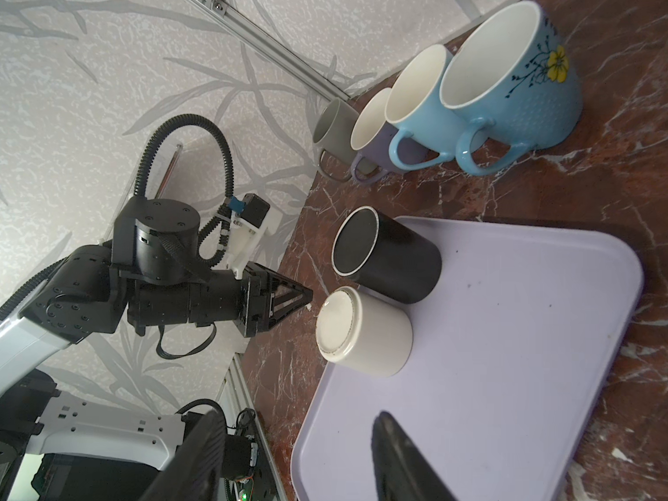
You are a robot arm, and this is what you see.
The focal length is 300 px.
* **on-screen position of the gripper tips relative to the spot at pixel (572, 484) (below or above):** Above
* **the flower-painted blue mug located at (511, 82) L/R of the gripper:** Right
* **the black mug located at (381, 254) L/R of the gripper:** Right
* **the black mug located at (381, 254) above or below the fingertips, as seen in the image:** Above
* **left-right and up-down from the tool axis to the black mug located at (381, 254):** Right: 94 mm / down: 50 mm
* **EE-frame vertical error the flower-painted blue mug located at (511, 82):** Up: 95 mm
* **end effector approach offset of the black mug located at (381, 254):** 209 mm
